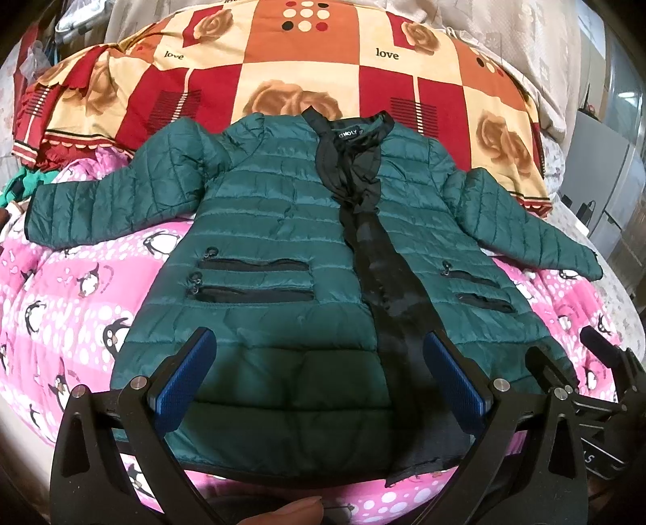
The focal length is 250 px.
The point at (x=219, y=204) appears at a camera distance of 30.5 cm.
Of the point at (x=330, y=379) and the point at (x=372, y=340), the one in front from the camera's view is the point at (x=330, y=379).
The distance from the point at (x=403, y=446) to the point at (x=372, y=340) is 7.9 cm.
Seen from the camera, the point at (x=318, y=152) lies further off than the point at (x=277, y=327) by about 22.4 cm.
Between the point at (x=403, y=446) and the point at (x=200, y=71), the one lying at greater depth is the point at (x=200, y=71).
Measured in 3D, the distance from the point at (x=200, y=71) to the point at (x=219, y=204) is 40.8 cm.
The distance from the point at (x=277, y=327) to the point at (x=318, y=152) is 32.7 cm.
